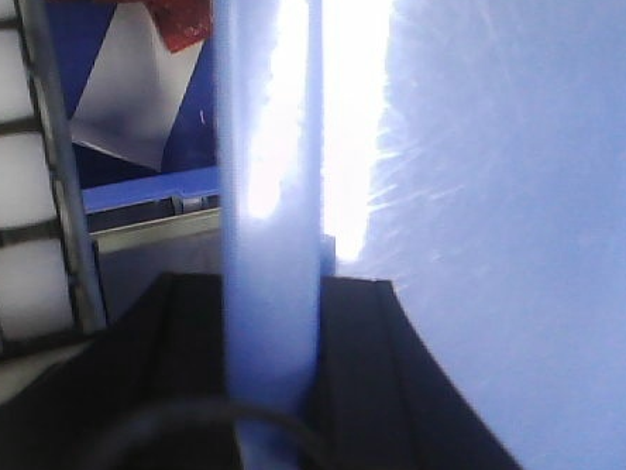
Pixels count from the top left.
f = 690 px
[request] How far from the camera would you say the blue tray @ 529,150 is?
[reply] The image puts the blue tray @ 529,150 at a depth of 0.179 m.
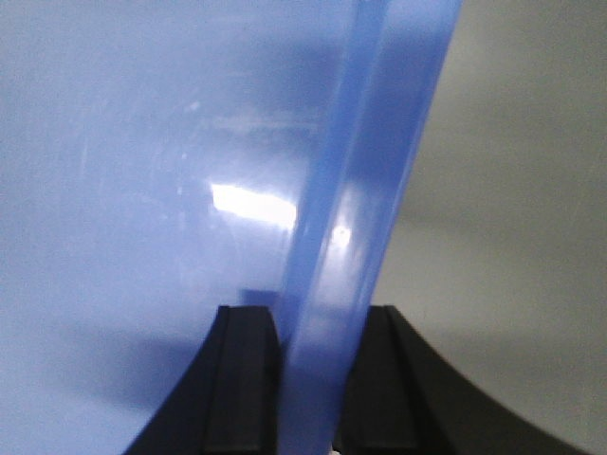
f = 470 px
[request] How far from the camera would you say the surface at 376,261 is?
[reply] The image puts the surface at 376,261 at a depth of 0.093 m.
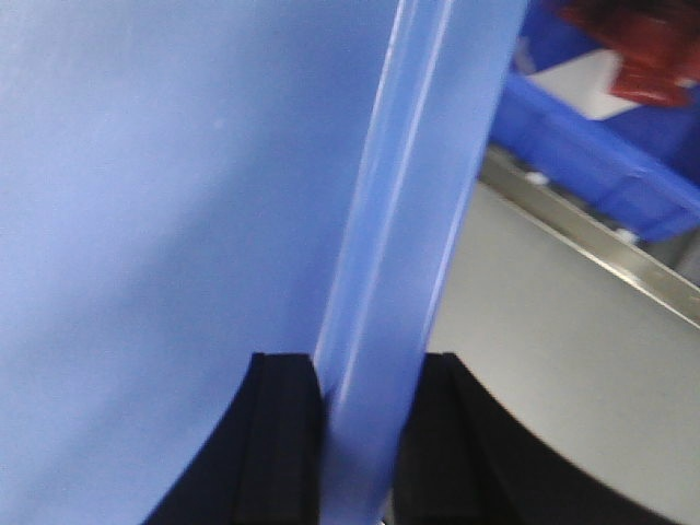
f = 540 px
[request] How far from the camera would you say the tray @ 164,197 is?
[reply] The image puts the tray @ 164,197 at a depth of 0.162 m.
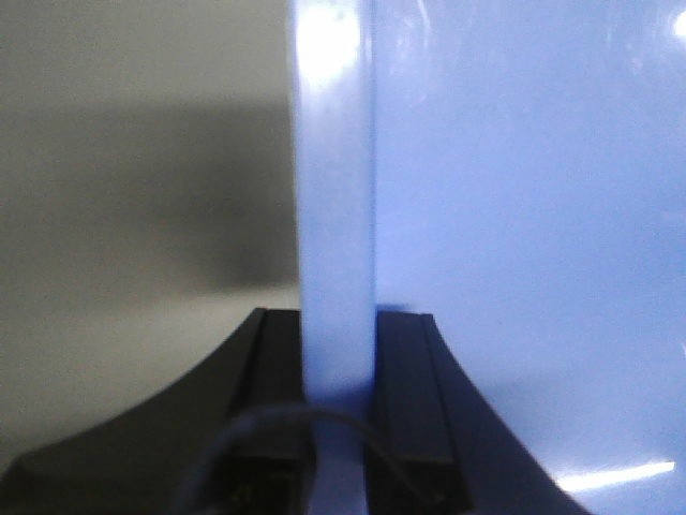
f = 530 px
[request] How far from the camera would you say the blue tray @ 513,215 is?
[reply] The image puts the blue tray @ 513,215 at a depth of 0.141 m.
